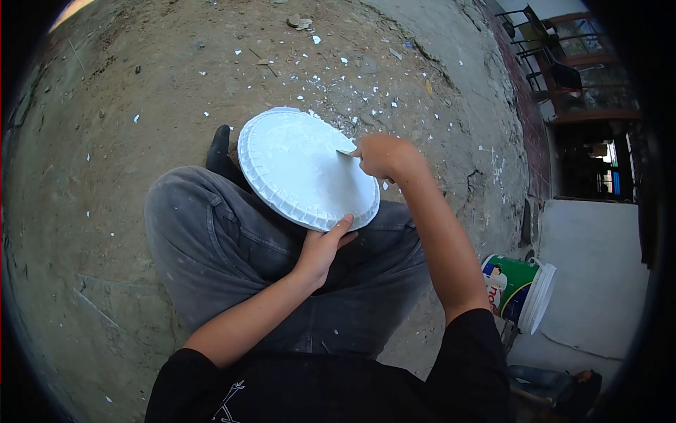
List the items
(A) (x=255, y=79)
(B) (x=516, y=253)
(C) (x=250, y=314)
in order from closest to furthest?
(C) (x=250, y=314)
(A) (x=255, y=79)
(B) (x=516, y=253)

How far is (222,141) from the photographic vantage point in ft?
1.18

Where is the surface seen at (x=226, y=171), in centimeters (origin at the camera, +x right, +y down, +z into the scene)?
(-18.5, -8.0, 36.9)

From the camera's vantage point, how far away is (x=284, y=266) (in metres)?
0.37

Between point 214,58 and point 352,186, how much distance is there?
49.5 cm

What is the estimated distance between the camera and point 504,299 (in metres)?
0.62

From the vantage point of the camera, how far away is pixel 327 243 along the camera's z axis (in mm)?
315

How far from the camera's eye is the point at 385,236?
406mm

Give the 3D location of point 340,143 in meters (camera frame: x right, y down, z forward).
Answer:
(0.034, -0.166, 0.489)

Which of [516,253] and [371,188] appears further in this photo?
[516,253]

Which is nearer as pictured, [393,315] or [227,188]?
[227,188]

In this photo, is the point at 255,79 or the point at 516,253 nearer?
the point at 255,79

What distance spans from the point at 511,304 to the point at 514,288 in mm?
67

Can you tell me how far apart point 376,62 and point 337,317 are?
72.7 cm

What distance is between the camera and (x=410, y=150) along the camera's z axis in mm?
259

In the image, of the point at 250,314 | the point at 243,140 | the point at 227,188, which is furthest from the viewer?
the point at 243,140

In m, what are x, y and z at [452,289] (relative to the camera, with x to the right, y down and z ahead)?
(0.173, 0.103, 0.247)

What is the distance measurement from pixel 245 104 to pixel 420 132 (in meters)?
0.55

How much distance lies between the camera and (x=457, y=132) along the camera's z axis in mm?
687

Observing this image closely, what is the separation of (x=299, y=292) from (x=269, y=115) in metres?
0.35

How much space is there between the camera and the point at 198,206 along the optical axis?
0.826 ft

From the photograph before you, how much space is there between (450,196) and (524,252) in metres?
1.18

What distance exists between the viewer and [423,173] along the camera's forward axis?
0.25m
